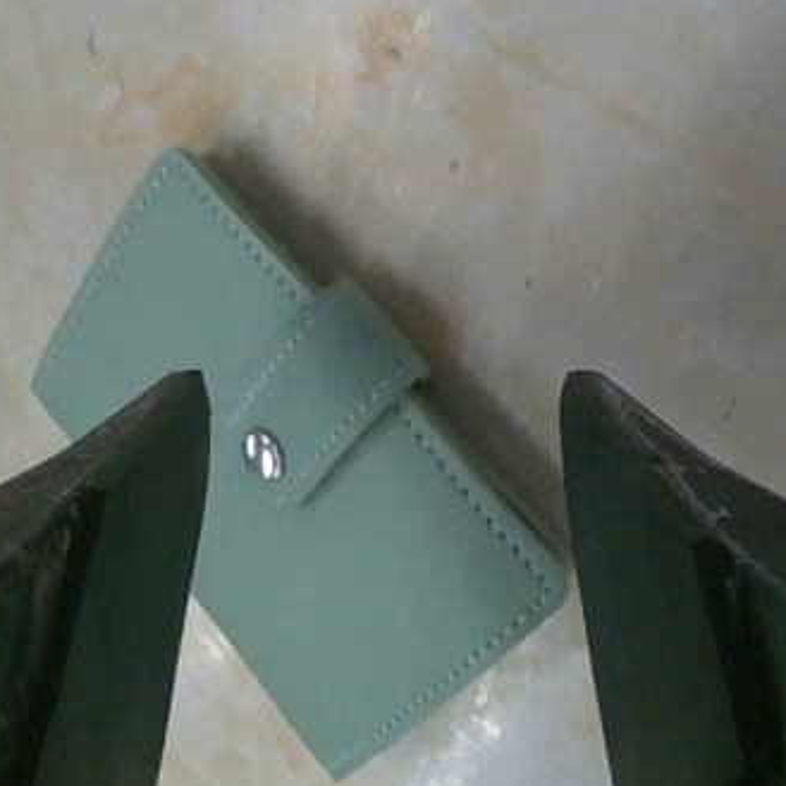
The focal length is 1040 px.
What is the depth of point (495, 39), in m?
0.161
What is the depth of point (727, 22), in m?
0.141
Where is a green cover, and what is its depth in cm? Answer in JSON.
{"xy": [378, 576], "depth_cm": 18.1}
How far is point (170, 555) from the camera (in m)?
0.123
